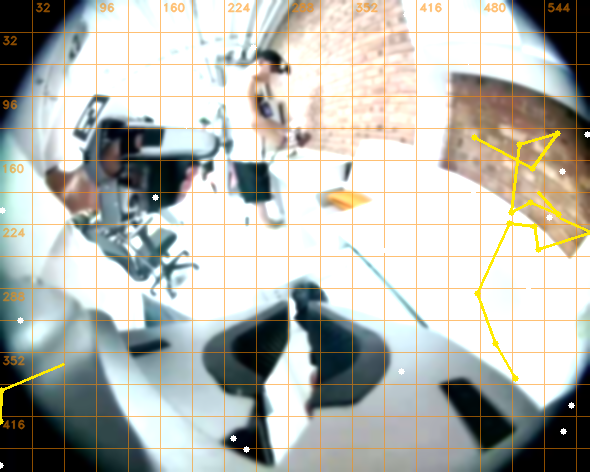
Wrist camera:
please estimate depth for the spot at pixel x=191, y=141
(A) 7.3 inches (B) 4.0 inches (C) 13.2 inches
(B) 4.0 inches
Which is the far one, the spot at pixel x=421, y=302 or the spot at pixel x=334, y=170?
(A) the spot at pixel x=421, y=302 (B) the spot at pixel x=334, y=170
(B) the spot at pixel x=334, y=170
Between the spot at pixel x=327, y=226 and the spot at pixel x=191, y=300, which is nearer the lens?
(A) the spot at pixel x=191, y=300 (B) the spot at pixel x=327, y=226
(B) the spot at pixel x=327, y=226
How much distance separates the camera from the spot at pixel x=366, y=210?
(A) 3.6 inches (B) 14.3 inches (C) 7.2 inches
(B) 14.3 inches
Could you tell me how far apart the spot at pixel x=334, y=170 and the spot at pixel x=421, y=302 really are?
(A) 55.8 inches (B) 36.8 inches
(B) 36.8 inches
